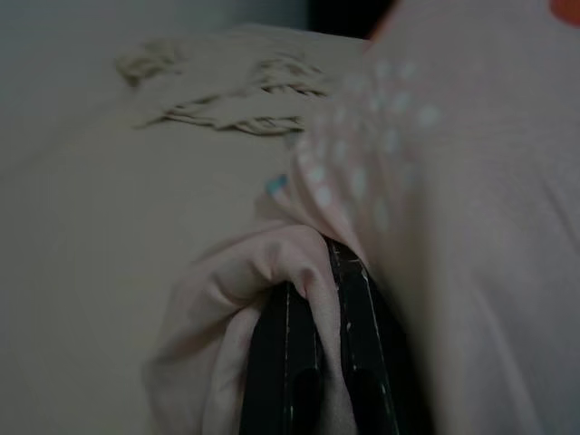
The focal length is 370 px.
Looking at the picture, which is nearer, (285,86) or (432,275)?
(432,275)

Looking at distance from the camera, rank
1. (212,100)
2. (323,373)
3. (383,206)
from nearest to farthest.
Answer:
(323,373) < (383,206) < (212,100)

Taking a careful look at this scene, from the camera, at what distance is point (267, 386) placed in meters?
0.066

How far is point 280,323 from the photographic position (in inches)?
3.06

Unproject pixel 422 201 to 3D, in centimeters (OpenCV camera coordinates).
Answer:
(2.9, -0.3, 8.2)

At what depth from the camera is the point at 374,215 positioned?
0.093 m

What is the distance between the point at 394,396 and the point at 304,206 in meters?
0.061

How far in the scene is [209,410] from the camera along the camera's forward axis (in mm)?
70

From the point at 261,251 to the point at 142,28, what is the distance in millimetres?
1009

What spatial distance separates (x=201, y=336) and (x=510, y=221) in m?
0.072

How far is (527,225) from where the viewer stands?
2.63 inches

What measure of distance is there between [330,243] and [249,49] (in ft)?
3.158

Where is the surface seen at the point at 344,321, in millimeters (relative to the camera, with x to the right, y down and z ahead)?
(10, 20, 72)

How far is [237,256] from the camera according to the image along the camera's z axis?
0.090 meters

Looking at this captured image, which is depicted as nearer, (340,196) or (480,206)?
(480,206)

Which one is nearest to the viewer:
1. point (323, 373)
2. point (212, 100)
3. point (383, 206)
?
point (323, 373)

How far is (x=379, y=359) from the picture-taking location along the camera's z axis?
0.064 m

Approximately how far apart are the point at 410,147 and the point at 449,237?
3.2 centimetres

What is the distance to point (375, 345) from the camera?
0.067 m

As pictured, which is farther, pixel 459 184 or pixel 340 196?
pixel 340 196

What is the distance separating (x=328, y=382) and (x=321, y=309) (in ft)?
0.044

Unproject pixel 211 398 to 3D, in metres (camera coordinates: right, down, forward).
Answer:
(-0.015, 0.035, 0.072)

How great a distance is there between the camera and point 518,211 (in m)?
0.069
